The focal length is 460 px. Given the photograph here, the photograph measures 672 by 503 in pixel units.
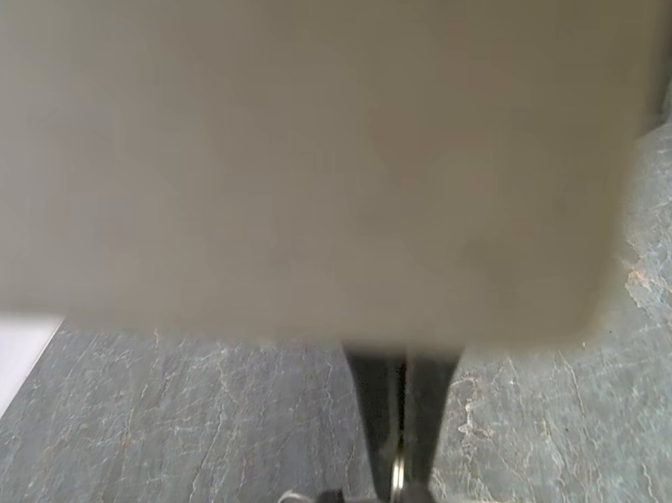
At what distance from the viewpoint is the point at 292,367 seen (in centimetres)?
38.2

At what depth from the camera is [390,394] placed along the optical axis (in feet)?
0.320

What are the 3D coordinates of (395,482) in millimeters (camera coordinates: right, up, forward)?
(14, -48, 102)

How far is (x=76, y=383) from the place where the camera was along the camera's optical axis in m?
0.500

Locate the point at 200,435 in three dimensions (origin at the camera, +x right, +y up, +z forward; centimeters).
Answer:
(-10.8, -13.8, 38.2)

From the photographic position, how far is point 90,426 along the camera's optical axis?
449mm

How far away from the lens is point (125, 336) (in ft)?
1.697

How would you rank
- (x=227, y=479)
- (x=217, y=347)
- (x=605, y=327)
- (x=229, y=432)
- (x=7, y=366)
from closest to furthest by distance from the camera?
(x=605, y=327)
(x=227, y=479)
(x=229, y=432)
(x=217, y=347)
(x=7, y=366)

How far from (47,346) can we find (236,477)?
0.360 m

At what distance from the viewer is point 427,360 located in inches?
3.68

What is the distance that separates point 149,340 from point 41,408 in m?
0.133

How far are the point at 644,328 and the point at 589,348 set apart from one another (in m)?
0.034

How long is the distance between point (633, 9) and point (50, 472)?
0.528 meters

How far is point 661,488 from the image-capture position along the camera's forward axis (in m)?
0.223

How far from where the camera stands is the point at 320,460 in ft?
1.046

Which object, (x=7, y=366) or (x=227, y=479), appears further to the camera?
(x=7, y=366)
